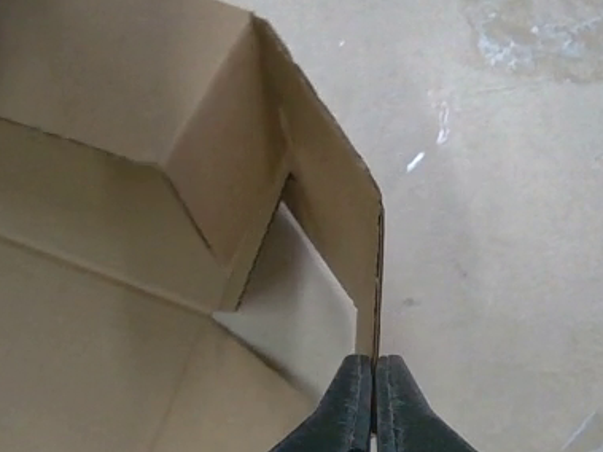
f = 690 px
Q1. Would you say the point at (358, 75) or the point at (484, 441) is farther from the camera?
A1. the point at (358, 75)

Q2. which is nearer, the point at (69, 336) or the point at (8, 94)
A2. the point at (8, 94)

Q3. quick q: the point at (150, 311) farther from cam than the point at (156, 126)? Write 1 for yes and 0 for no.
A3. 1

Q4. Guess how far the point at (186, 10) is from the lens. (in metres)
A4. About 0.166m from the camera.

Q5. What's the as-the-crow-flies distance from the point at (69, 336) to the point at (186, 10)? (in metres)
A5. I'd say 0.126m.

